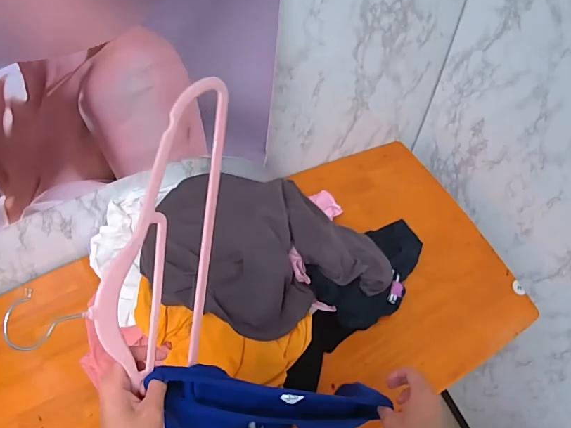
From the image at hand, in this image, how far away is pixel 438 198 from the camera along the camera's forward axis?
104.6 centimetres

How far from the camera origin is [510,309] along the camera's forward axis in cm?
86.1

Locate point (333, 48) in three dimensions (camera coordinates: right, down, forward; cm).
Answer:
(9.7, -33.1, 81.4)

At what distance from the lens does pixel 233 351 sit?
0.727m

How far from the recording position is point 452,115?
1.060 m

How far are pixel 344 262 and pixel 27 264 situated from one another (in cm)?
63.6

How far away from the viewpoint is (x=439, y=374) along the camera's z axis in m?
0.764

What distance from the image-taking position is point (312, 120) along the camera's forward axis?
0.940 metres

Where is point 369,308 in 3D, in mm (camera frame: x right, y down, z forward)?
(158, 174, 787)

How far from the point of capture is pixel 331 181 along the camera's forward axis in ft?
3.391

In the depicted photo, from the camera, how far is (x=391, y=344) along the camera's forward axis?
2.604 ft

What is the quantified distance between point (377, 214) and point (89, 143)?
63.5 cm

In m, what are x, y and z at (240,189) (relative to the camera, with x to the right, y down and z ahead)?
(-0.078, -0.044, 0.764)

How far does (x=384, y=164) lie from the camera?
1.098 metres
